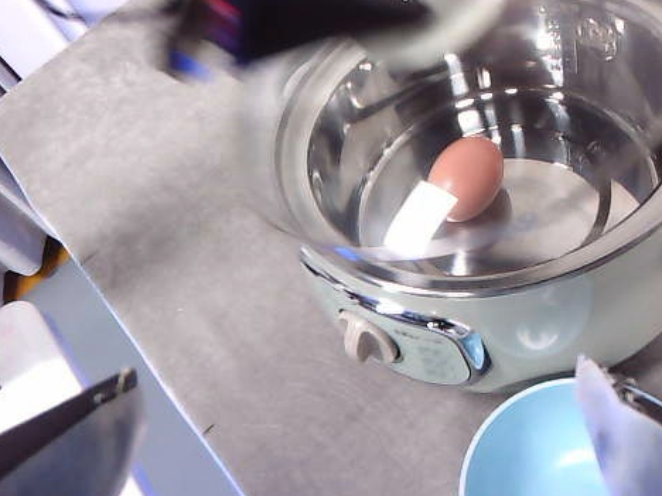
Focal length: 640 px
Which is nearer in depth, the spot at pixel (x=396, y=24) or the spot at pixel (x=102, y=491)?
spot at pixel (x=102, y=491)
delta depth the spot at pixel (x=84, y=157) vs the spot at pixel (x=328, y=58)? In mm, please. No need to be exact.
270
how about the spot at pixel (x=470, y=488), is it farther than 700 mm from the camera
Reply YES or NO.
NO
